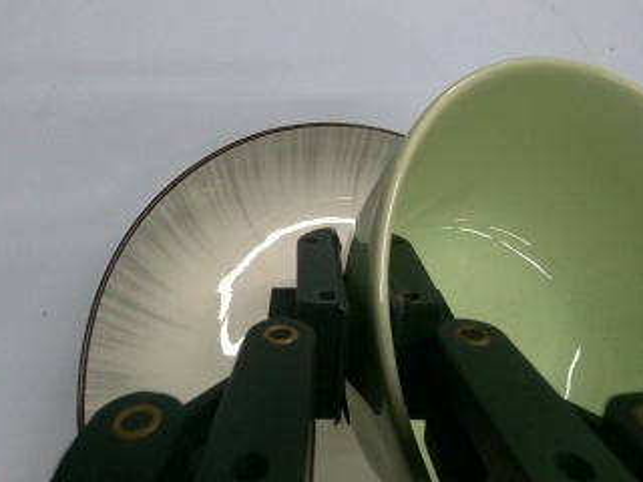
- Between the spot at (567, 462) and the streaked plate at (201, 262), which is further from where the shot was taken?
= streaked plate at (201, 262)
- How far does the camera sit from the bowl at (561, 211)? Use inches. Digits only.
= 6.2
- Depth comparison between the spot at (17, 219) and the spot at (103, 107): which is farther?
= spot at (103, 107)
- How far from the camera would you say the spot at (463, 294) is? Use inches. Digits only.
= 6.3
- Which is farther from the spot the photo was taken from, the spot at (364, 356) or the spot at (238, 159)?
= spot at (238, 159)
